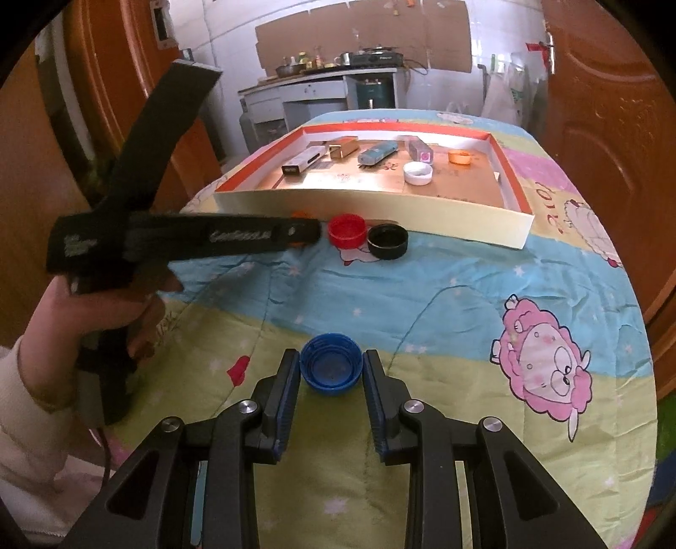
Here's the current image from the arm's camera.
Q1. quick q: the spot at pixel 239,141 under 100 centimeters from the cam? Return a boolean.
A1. false

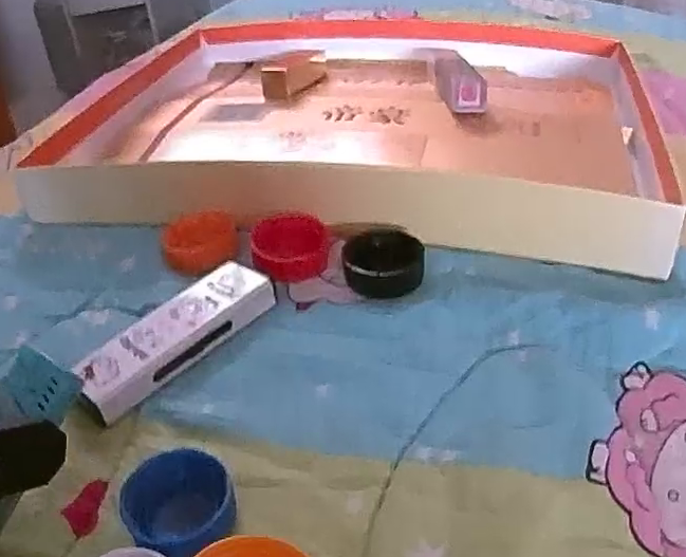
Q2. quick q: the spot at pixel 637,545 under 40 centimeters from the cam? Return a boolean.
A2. true

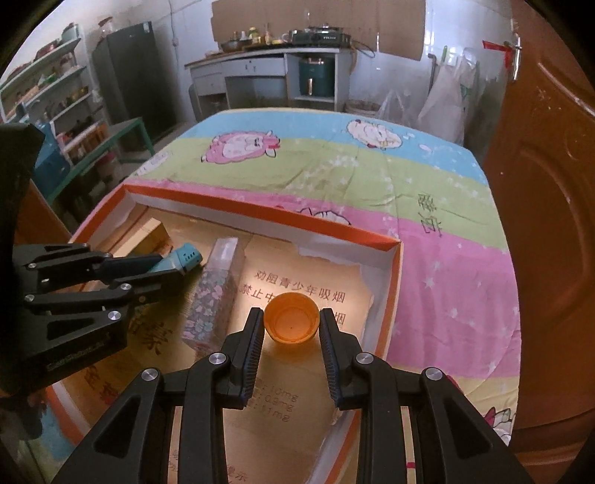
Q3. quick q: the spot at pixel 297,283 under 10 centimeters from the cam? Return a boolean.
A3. false

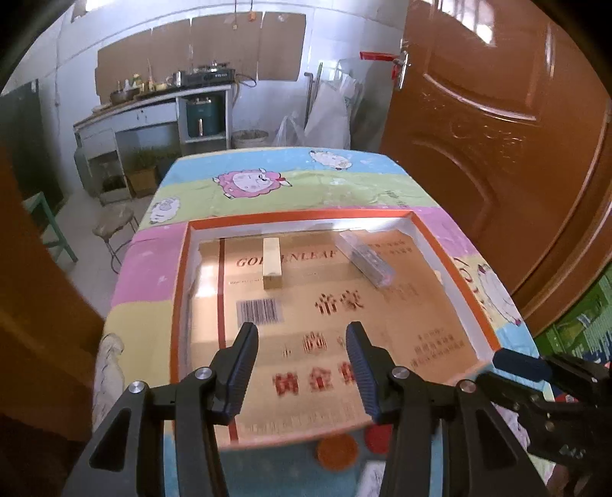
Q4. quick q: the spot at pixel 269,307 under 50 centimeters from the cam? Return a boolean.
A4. true

